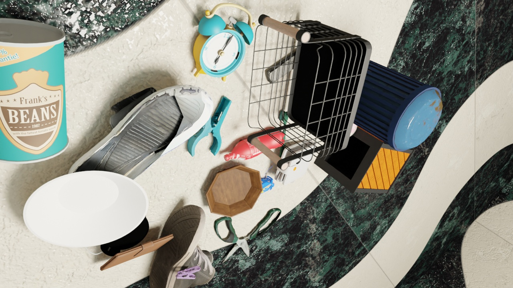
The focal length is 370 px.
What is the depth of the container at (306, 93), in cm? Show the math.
Opposite edges: (281, 22), (281, 169)
Actual size parallel to the image plane ≈ 25.8 cm
Size in the image = 169 - 22 = 147 px
Depth = focal length * actual size / size in the image = 370 * 25.8 / 147 = 64.9 cm
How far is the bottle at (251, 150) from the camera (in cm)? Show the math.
Opposite edges: (224, 155), (284, 140)
Actual size parallel to the image plane ≈ 12.8 cm
Size in the image = sqrt((284 - 224)^2 + (155 - 140)^2) = 62 px
Depth = focal length * actual size / size in the image = 370 * 12.8 / 62 = 76.4 cm
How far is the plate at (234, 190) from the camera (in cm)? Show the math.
Opposite edges: (206, 191), (262, 191)
Actual size parallel to the image plane ≈ 11.9 cm
Size in the image = 262 - 206 = 56 px
Depth = focal length * actual size / size in the image = 370 * 11.9 / 56 = 78.6 cm
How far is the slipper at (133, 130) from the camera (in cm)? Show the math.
Opposite edges: (70, 173), (191, 85)
Actual size parallel to the image plane ≈ 23.8 cm
Size in the image = sqrt((191 - 70)^2 + (173 - 85)^2) = 150 px
Depth = focal length * actual size / size in the image = 370 * 23.8 / 150 = 58.7 cm
